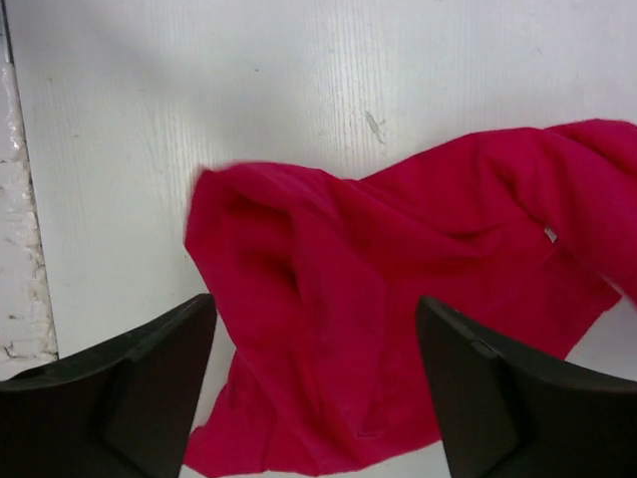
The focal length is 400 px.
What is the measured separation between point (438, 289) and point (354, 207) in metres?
0.095

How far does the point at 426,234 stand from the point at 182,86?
0.226m

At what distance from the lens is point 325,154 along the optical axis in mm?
326

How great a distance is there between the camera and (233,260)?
0.301 metres

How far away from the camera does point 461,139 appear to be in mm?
305

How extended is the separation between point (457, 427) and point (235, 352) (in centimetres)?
24.9

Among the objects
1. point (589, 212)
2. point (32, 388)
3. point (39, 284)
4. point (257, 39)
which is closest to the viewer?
point (32, 388)

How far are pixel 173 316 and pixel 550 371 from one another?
3.58 inches

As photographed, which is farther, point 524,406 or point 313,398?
point 313,398

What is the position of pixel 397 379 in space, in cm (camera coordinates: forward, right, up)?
(31.7, 6.4, -11.2)

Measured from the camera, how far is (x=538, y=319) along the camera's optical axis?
0.328m

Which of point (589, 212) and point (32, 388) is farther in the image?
point (589, 212)

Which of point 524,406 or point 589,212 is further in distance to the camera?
point 589,212

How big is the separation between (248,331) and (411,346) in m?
0.130

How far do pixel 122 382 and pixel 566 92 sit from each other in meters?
0.375

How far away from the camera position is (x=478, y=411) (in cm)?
9.0

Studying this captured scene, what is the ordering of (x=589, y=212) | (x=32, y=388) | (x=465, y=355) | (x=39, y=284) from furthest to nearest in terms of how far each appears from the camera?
(x=39, y=284)
(x=589, y=212)
(x=465, y=355)
(x=32, y=388)

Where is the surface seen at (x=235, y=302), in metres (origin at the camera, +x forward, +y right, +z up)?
(0.301, -0.063, -0.048)

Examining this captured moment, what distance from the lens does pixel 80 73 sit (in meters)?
0.311

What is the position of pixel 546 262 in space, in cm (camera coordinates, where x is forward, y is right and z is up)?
(31.6, 18.3, -1.9)

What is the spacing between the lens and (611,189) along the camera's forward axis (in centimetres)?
27.8

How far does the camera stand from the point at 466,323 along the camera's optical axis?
0.104 metres

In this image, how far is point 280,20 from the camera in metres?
0.309
